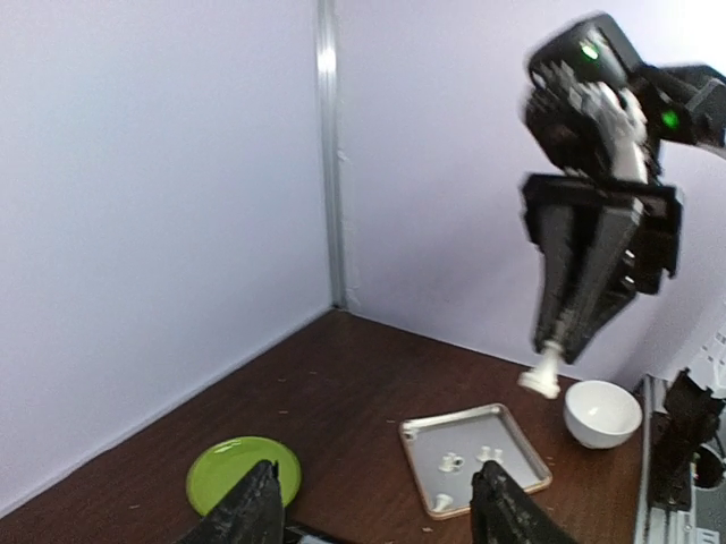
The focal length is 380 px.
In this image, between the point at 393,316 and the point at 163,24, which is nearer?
the point at 163,24

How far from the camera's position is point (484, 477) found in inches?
3.38

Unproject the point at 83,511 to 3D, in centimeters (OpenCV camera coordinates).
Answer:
(-39.8, 31.3, 35.5)

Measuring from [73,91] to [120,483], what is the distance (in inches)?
21.80

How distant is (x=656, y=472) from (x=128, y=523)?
2.362 feet

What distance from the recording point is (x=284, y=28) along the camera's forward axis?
63.7cm

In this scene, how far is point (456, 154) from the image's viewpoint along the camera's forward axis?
0.676 meters

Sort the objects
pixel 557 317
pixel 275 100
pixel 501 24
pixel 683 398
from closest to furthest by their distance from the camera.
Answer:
pixel 557 317 < pixel 683 398 < pixel 501 24 < pixel 275 100

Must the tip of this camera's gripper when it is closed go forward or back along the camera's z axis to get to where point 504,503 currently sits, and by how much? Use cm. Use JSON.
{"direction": "back", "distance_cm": 2.3}

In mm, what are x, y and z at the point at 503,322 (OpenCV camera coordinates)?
(264, 79, 743)

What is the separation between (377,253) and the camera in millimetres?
866

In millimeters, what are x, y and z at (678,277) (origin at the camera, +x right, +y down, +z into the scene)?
(535, -12, 522)

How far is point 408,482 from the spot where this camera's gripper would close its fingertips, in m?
0.416

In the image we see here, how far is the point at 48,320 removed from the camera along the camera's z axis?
0.403m

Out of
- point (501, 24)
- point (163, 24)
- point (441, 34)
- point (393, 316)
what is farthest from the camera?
point (393, 316)

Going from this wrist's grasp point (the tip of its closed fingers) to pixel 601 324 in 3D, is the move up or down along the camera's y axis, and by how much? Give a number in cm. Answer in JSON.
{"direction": "up", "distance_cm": 3.0}

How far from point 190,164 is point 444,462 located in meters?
0.599

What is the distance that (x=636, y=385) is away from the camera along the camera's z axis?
2.030ft

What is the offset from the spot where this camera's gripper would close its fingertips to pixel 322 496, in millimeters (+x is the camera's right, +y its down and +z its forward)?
(-65, 218, 338)

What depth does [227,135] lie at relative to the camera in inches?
23.85

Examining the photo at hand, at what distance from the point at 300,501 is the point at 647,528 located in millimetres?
448

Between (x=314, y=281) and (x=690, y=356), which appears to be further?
(x=314, y=281)

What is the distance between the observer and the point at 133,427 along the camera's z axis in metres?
0.525

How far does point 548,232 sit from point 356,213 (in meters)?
0.694

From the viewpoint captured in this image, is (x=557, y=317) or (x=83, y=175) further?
(x=83, y=175)

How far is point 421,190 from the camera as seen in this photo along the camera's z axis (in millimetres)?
747

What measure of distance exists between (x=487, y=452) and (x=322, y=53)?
821 mm
